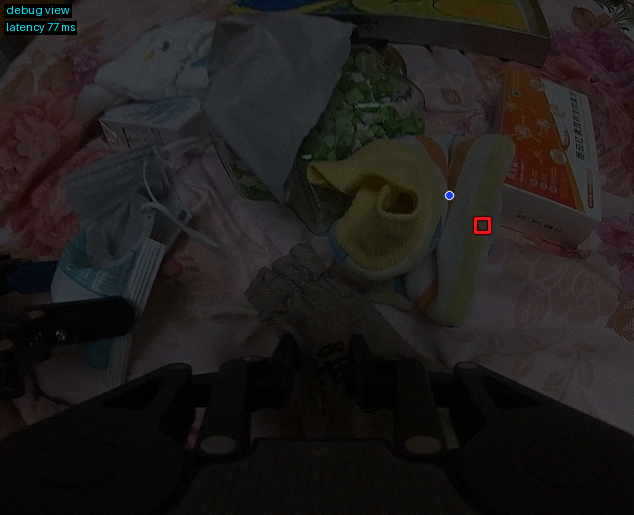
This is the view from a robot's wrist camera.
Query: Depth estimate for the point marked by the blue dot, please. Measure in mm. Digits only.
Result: 178
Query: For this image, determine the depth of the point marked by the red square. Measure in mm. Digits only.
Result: 167
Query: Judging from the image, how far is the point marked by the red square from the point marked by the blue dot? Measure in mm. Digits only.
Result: 24
